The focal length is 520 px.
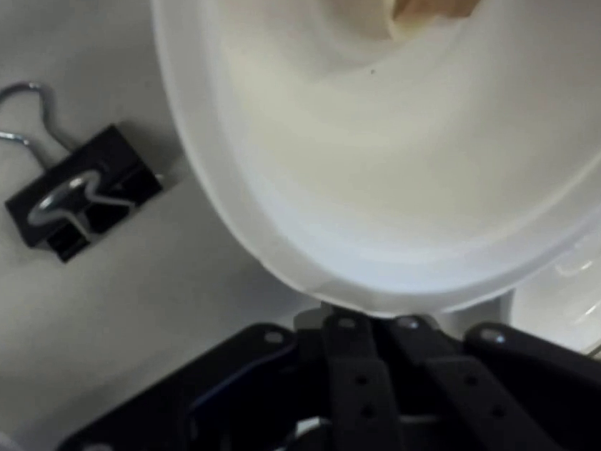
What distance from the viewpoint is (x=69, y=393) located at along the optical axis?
0.156 m

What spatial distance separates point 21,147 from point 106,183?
0.078ft

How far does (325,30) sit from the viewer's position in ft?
0.442

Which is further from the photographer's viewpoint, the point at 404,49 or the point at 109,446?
the point at 404,49

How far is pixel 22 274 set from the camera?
13.1 cm

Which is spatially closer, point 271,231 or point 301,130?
point 271,231

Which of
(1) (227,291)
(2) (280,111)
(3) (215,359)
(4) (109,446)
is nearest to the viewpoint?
(4) (109,446)

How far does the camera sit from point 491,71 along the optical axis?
154mm

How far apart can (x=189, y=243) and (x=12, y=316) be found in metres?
0.052

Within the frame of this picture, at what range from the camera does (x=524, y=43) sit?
0.151 m

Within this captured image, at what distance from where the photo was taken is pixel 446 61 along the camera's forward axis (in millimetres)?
155

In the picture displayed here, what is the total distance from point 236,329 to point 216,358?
0.068 metres

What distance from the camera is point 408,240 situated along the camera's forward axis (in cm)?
13.1

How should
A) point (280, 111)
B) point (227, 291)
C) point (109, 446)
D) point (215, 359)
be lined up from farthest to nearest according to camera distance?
point (227, 291) > point (280, 111) > point (215, 359) > point (109, 446)

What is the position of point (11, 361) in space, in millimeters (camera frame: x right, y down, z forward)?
(-82, 38, 141)

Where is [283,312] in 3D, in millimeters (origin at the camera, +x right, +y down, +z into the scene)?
(-6, 31, 185)

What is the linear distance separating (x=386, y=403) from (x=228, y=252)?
0.081m

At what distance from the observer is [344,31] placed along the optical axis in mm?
138

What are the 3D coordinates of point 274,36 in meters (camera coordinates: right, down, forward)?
(-0.007, -0.046, 0.128)

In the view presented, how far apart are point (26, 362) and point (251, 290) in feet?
0.233

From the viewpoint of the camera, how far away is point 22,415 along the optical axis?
151mm

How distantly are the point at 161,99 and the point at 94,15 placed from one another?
2.4 cm

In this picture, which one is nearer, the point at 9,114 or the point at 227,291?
the point at 9,114
